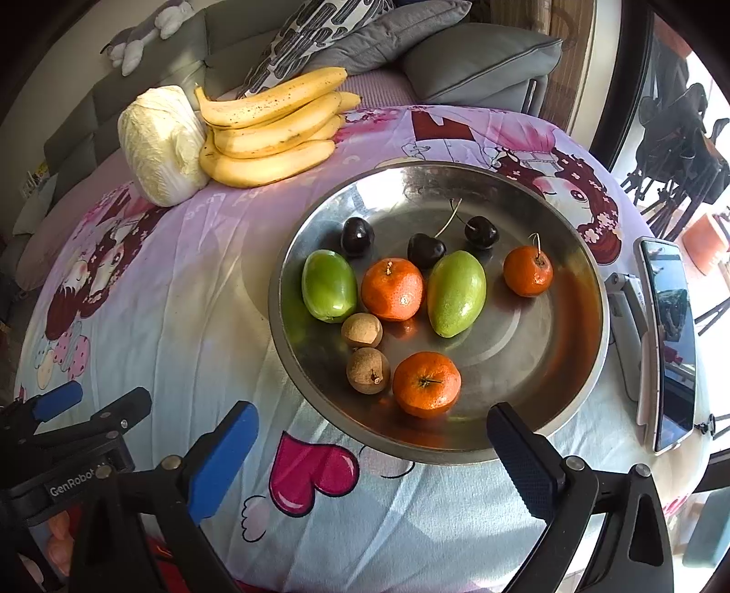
Claim one: the small brown fruit at column 368, row 369 is bigger than the steel bowl at column 536, row 355. Claim two: the steel bowl at column 536, row 355 is bigger than the small brown fruit at column 368, row 369. Which claim is false, claim two or claim one?
claim one
If you could just squeeze the small brown fruit at column 368, row 369 through an opening, would the steel bowl at column 536, row 355 make it through that same opening?
no
